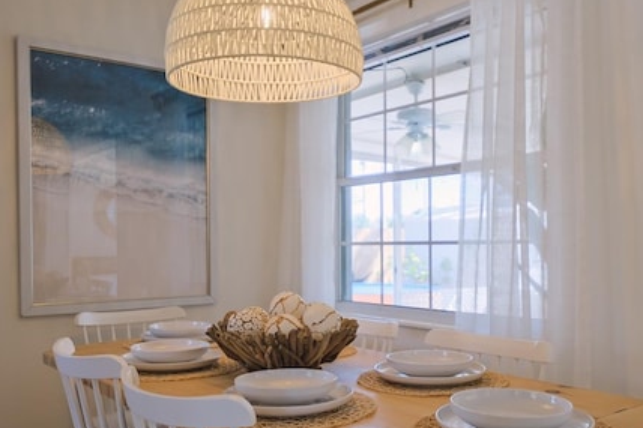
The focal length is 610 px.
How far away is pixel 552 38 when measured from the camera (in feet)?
6.92

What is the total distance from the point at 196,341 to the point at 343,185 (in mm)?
1509

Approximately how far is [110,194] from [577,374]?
2145mm

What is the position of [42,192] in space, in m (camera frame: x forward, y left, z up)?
(2.74, 1.20, 0.09)

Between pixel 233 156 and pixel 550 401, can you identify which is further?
pixel 233 156

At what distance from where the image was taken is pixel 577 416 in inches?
44.9

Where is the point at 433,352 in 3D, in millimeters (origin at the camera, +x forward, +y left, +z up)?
(1713, -319, -394)

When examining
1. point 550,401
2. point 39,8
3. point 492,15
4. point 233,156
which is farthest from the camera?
point 233,156

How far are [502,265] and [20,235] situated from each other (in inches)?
78.0

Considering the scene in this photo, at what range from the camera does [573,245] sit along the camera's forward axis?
2008 mm

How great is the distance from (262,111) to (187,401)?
99.8 inches

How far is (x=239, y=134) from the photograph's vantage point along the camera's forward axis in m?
3.35

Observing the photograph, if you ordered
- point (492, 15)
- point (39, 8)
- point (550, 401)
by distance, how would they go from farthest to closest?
point (39, 8) → point (492, 15) → point (550, 401)

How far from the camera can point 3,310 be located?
104 inches

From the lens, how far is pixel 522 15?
2202 millimetres

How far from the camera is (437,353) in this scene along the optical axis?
1695mm

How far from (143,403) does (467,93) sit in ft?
5.72

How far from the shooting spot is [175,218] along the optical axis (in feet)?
10.1

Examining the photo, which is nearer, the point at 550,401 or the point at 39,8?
the point at 550,401

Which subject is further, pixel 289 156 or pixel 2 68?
pixel 289 156

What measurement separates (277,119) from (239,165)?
0.37 m

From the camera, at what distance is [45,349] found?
2707 millimetres

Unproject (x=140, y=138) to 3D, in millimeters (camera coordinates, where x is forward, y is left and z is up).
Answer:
(3007, 857, 353)
